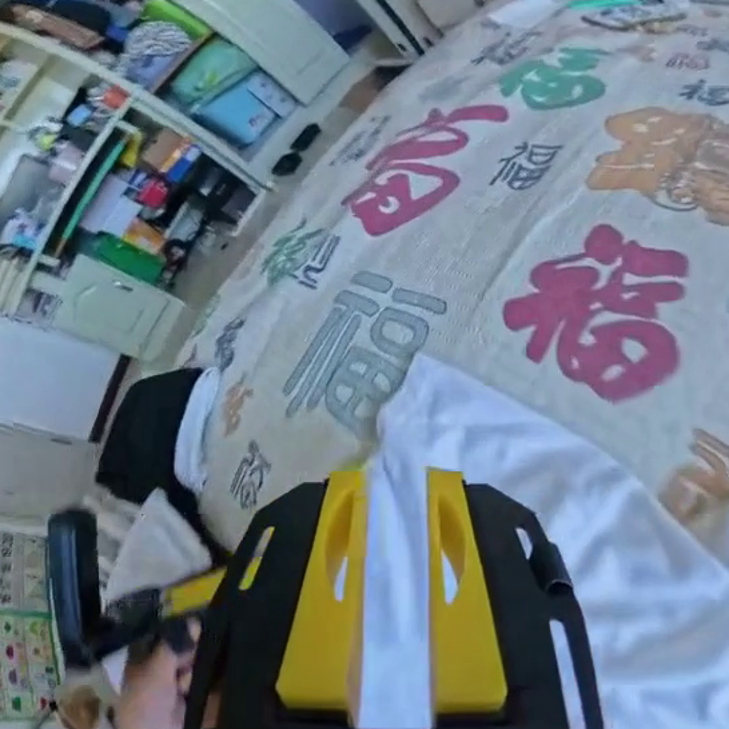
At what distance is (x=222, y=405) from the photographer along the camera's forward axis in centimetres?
46.0

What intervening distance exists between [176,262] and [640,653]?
2.442 metres

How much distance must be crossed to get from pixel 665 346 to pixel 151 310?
6.773ft

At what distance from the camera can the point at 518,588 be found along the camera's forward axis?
6.5 centimetres

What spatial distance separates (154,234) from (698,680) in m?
2.358

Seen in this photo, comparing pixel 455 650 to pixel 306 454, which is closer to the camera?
pixel 455 650

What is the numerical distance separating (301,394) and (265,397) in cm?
5.9

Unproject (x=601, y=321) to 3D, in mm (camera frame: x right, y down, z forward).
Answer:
(156, -38, 226)

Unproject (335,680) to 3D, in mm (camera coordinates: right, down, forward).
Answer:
(-6, 52, 48)

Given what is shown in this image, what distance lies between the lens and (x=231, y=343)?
0.500 metres

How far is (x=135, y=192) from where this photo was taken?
165.5cm

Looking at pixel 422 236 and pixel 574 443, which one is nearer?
pixel 574 443

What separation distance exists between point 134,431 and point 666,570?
638 millimetres

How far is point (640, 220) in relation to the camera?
0.238 metres

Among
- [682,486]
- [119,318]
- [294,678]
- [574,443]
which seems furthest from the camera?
[119,318]

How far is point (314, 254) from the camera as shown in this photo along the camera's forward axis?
466mm

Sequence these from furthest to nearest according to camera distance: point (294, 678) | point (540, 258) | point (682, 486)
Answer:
point (540, 258) → point (682, 486) → point (294, 678)

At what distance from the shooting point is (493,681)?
45 millimetres

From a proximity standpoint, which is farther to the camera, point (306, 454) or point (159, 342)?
point (159, 342)

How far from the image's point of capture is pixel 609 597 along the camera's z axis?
5.93 inches

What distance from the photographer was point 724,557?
12.2 centimetres

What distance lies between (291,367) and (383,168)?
283 millimetres

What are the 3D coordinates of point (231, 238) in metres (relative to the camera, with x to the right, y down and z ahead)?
(-0.647, -0.644, 1.819)
